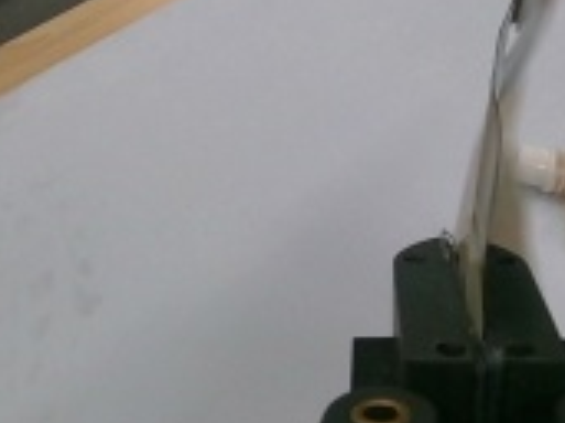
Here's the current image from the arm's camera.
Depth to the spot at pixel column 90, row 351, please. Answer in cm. Looks like 31.9 cm.
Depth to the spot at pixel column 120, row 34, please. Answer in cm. Looks like 48.1 cm.
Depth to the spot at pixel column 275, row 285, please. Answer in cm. Looks like 32.1 cm.
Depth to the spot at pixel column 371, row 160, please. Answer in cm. Looks like 35.9 cm.
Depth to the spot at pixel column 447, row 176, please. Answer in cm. Looks like 34.1 cm.
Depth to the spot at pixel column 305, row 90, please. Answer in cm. Looks like 40.6 cm.
